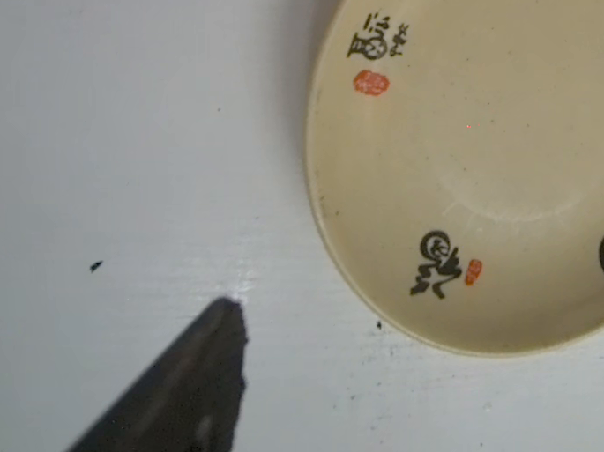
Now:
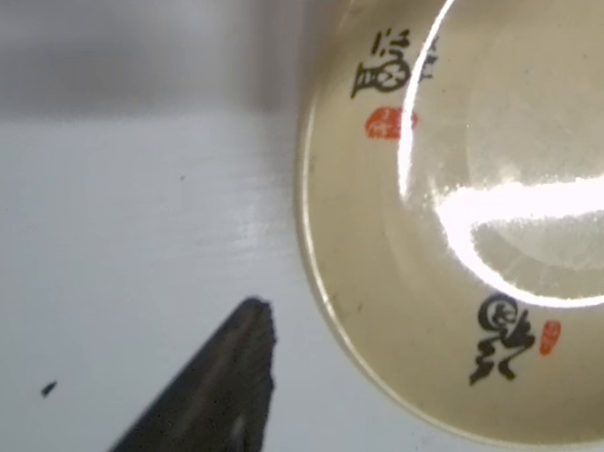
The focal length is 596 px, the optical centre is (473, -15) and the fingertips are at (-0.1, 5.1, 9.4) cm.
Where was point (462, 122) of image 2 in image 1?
[421, 91]
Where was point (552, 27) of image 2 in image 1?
[488, 29]
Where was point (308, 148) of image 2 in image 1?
[314, 89]
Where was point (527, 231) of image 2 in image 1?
[461, 183]
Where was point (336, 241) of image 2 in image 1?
[328, 163]
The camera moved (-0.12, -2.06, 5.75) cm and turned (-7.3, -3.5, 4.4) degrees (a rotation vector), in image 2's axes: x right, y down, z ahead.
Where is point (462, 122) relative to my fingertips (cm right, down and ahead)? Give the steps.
In image 1: (421, 91)
Lens distortion: small
Corrected for the turn = (421, 91) rotated by (7.3, 3.5, -4.4) degrees = (463, 16)
Shift in y = 16 - 122 = -106 px
Pixels from centre = 16 - (-15) = 31 px
Depth = (focal length * move down - pixels from centre * move ahead) / shift = (596 * (-2.06) - 31 * 5.75) / (-106) = (-1227.76 - 178.25) / (-106) = -1406.01 / (-106) = 13.3 cm
Right of the camera ≈ -0.2 cm
Down from the camera ≈ 2.8 cm
Offset = (right, down, depth) - fingertips = (-0.2, 2.8, 13.3) - (-0.1, 5.1, 9.4) = (-0.1, -2.3, 3.9) cm
If I closed now, would that point be between the fingertips? no
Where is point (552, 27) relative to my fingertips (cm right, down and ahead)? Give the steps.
In image 1: (488, 29)
Lens distortion: small
Corrected for the turn = (488, 29) rotated by (7.3, 3.5, -4.4) degrees = (525, -50)
Shift in y = -50 - 27 = -77 px
Pixels from centre = -50 - (-15) = -35 px
Depth = (focal length * move down - pixels from centre * move ahead) / shift = (596 * (-2.06) - (-35) * 5.75) / (-77) = (-1227.76 - (-201.25)) / (-77) = -1026.51 / (-77) = 13.3 cm
Right of the camera = (x - centre x) * depth / focal length = (552 - 473) * 13.3 / 596 = 1.8 cm
Down from the camera = (y - centre y) * depth / focal length = (27 - (-15)) * 13.3 / 596 = 0.9 cm
Offset = (right, down, depth) - fingertips = (1.8, 0.9, 13.3) - (-0.1, 5.1, 9.4) = (1.9, -4.2, 3.9) cm
If I closed now, would that point be between the fingertips? no
